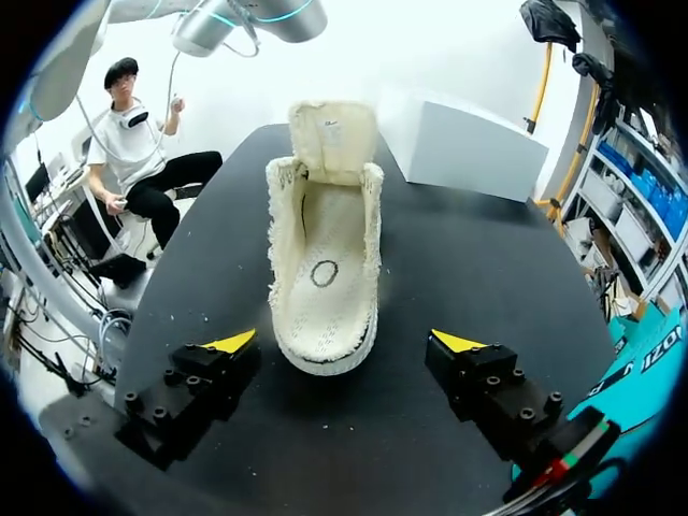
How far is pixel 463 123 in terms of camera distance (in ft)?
0.864

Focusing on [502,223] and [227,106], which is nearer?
[502,223]

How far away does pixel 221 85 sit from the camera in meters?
0.993

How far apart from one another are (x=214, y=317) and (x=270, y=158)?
0.331 metres

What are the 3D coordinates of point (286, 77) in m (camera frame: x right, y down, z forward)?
(-0.367, -1.102, 1.045)

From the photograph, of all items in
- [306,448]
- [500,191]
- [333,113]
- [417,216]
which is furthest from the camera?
[500,191]

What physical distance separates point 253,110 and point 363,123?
1.448 meters

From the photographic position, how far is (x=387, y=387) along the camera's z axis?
0.482ft

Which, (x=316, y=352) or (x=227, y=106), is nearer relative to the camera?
(x=316, y=352)

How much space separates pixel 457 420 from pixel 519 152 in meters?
0.416

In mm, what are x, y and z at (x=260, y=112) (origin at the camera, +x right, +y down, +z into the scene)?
(-560, -946, 1197)

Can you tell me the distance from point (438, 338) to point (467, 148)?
0.327 meters

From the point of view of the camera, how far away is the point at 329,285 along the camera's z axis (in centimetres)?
19.4

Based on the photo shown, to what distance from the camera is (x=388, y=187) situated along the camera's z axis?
0.334 m

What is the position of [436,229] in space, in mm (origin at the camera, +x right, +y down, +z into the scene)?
(118, -34, 274)

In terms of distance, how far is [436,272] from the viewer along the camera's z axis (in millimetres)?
226

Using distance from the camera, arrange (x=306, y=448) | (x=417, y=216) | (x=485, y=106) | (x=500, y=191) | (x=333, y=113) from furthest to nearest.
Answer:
1. (x=485, y=106)
2. (x=500, y=191)
3. (x=417, y=216)
4. (x=333, y=113)
5. (x=306, y=448)

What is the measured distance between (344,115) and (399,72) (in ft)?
4.565

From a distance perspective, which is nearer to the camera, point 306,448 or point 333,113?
point 306,448

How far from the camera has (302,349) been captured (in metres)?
0.119

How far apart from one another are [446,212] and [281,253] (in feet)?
0.829

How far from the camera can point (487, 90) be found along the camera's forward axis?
1.072 metres

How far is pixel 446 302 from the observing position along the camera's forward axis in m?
0.201
